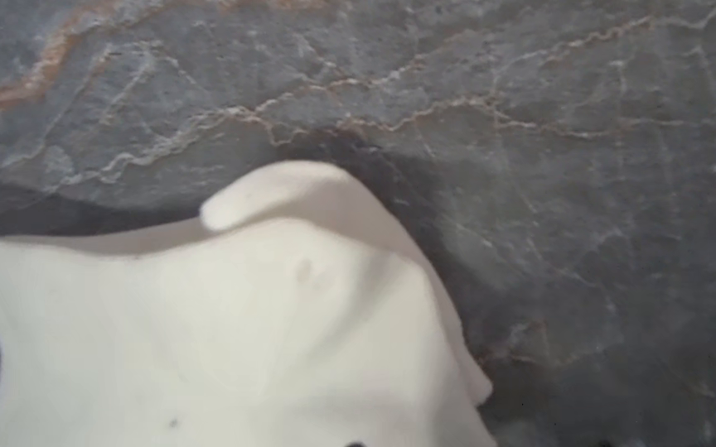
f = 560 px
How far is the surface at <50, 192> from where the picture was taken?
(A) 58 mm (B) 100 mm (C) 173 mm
(C)
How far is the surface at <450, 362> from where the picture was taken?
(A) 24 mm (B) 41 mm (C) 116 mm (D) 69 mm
(C)
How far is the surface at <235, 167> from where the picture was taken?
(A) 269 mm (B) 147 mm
(B)
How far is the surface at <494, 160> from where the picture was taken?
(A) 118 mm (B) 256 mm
(A)
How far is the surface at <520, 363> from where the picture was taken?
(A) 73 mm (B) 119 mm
(B)
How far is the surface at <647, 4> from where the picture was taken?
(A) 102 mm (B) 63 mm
(A)
